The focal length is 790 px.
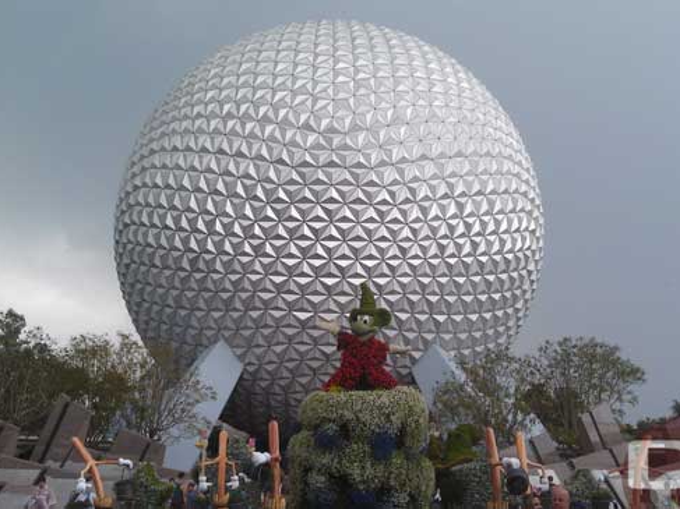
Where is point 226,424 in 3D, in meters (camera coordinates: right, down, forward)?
(-3.67, 5.53, 25.46)

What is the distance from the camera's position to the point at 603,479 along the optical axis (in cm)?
1144

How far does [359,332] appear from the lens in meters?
10.4

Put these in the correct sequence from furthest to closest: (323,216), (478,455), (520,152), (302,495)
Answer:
(520,152) → (323,216) → (478,455) → (302,495)

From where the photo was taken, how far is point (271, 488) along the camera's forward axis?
39.6 ft

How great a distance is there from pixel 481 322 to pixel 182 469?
980 cm

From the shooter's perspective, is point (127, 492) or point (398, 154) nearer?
point (127, 492)

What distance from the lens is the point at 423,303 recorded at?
74.3 feet

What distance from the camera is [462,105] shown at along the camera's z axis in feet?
81.1

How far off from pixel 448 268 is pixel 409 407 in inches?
532

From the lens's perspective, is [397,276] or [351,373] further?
[397,276]

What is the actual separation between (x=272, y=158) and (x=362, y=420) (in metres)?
14.0

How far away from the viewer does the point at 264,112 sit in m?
23.0

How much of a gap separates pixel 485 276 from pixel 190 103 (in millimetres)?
10561

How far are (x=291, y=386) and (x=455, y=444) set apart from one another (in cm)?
1261

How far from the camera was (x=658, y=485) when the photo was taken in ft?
33.1

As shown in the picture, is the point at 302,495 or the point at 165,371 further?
the point at 165,371

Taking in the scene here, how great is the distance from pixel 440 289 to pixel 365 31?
966cm

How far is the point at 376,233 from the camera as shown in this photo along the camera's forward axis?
2206 centimetres

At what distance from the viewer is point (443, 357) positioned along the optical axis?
22567mm

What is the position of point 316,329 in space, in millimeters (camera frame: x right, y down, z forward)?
(-682, 2163, 22525)

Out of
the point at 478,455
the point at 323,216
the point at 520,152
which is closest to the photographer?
the point at 478,455

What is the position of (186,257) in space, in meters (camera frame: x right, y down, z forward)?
(-4.49, 0.08, 22.90)
